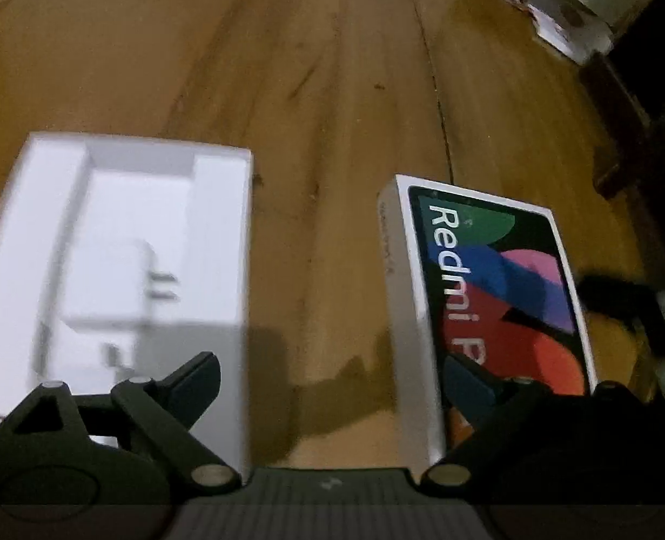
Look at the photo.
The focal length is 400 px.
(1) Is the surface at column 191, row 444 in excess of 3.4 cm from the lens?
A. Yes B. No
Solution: A.
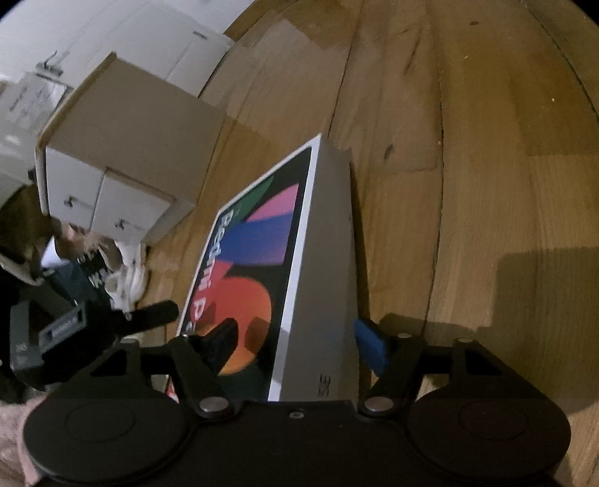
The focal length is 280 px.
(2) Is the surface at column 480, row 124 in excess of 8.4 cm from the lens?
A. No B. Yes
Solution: B.
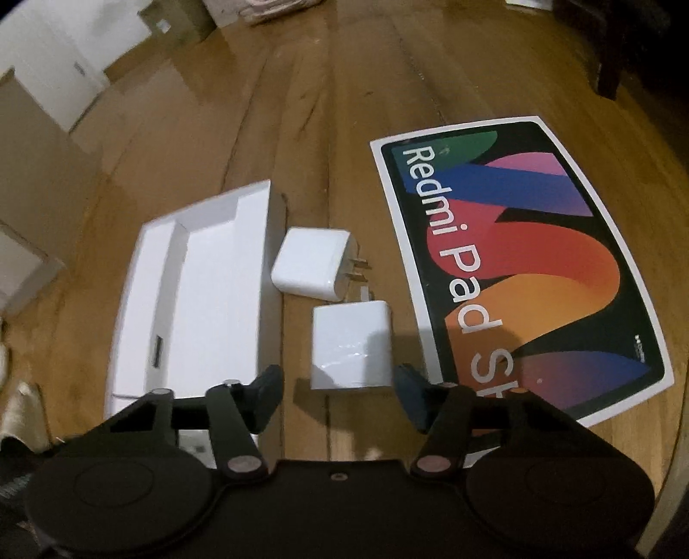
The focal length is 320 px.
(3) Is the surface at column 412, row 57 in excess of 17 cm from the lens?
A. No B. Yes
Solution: B.
